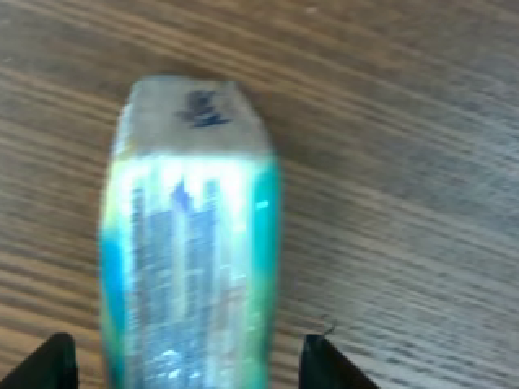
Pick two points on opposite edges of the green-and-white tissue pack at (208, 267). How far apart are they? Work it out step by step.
Physical span ≈ 2.7 cm
Endpoints: (101, 267), (275, 267)
Apparent span = 275 - 101 = 174 px
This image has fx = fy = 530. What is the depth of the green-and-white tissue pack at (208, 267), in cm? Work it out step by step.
Distance = focal length * physical span / apparent span = 530 * 2.7 / 174 = 8.2 cm
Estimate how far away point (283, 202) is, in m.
0.13
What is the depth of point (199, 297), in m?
0.08
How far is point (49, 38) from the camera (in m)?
0.12
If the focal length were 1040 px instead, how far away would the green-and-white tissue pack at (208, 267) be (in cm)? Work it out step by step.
Distance = focal length * physical span / apparent span = 1040 * 2.7 / 174 = 16.1 cm
